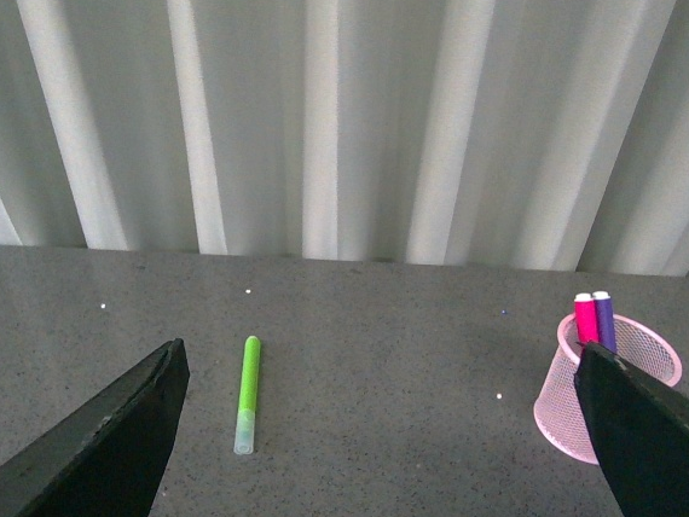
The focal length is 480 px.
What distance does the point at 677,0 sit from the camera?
0.522 metres

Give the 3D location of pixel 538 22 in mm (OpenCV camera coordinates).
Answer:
(214, -261, 535)

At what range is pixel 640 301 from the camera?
0.629 metres

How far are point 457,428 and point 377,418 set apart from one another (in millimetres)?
72

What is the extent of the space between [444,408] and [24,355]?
1.387ft

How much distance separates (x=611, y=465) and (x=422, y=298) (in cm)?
51.7

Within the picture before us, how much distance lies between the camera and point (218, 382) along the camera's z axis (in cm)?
46.4

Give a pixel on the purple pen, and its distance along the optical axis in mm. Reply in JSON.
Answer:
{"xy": [602, 317], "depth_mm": 379}

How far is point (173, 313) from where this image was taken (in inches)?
21.79

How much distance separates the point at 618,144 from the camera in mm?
580

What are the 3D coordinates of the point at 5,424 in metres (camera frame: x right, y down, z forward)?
(-0.295, 0.145, 0.408)

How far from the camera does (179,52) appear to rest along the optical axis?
510 millimetres

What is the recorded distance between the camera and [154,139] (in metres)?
0.623

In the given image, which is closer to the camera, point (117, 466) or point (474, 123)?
point (117, 466)

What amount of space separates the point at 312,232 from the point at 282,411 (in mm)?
284

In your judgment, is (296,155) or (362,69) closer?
(362,69)

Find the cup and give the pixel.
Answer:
[565,410]

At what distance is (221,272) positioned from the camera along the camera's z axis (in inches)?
24.95

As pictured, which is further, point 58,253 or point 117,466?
point 58,253
